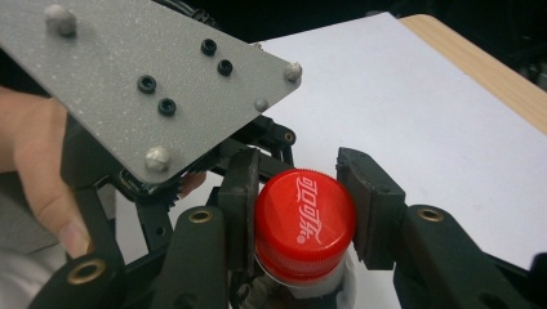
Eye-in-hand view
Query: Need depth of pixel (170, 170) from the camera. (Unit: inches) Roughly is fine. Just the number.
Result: 3
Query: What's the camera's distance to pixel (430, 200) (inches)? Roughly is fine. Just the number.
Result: 11
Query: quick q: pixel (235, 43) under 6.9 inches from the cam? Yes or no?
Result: Yes.
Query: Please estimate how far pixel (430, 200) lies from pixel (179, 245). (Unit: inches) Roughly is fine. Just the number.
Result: 12
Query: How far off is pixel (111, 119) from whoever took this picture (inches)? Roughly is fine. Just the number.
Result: 3
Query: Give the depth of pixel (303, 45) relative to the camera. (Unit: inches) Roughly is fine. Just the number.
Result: 18
